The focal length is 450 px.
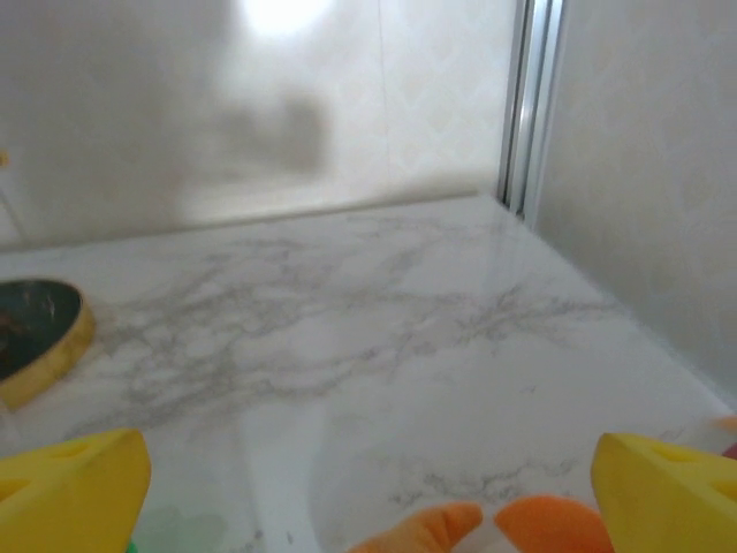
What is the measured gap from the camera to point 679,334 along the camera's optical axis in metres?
0.34

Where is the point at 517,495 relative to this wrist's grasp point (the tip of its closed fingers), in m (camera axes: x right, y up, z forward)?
(0.071, -0.068, 0.124)

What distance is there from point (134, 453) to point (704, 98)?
378 millimetres

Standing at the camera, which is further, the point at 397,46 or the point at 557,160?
the point at 557,160

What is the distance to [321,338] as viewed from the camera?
323 mm

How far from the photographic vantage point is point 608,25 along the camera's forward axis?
0.38 m

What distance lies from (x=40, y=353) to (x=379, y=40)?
38.2 centimetres

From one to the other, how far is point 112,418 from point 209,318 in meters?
0.10

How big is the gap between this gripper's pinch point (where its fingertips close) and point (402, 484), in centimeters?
14.8

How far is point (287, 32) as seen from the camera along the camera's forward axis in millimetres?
412

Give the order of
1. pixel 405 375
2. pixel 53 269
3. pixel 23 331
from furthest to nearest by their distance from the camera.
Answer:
pixel 53 269
pixel 23 331
pixel 405 375

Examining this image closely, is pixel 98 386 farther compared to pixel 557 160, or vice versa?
pixel 557 160

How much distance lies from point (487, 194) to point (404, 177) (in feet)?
0.33

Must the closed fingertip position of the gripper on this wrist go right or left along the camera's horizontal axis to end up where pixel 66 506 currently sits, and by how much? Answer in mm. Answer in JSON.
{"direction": "left", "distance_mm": 48}

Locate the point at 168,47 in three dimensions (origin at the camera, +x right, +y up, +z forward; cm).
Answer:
(-17.7, 20.6, 39.9)

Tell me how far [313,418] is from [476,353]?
0.12 metres

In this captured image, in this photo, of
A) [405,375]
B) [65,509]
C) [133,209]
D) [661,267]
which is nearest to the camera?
[65,509]

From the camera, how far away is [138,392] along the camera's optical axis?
286 millimetres

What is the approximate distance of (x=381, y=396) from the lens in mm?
275

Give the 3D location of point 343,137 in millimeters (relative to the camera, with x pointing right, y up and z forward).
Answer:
(-26, 149, 474)

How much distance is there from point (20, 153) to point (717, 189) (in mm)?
574

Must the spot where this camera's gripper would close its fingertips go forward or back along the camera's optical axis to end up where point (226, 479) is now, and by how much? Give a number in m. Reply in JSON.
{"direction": "forward", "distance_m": 0.138}

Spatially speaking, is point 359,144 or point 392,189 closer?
point 359,144

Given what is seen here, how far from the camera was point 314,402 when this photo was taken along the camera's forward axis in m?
0.27

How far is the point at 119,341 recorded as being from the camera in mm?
329

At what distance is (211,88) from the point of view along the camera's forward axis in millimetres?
423

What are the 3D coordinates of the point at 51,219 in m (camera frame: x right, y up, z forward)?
(-0.322, 0.062, 0.457)
